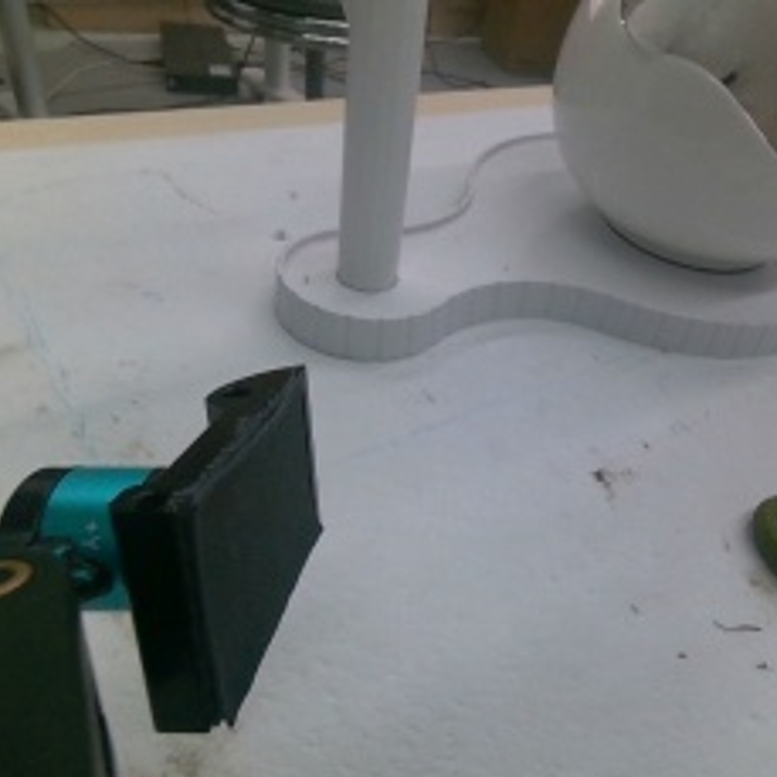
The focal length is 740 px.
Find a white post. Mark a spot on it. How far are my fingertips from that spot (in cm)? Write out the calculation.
Where the fingertips would meet: at (562, 456), depth ≈ 11.4 cm
White post: at (364, 259), depth ≈ 23.6 cm
Forward = object depth − fingertip depth = 23.6 − 11.4 = 12.2 cm
Right of the fingertips ≈ -5.3 cm
Down from the fingertips ≈ -5.5 cm
Straight-line distance = √(forward² + right² + down²) = √(12.2² + (-5.3)² + (-5.5)²) = 14.4 cm
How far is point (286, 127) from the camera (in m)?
0.359
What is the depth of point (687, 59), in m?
0.234
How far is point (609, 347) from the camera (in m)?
0.268
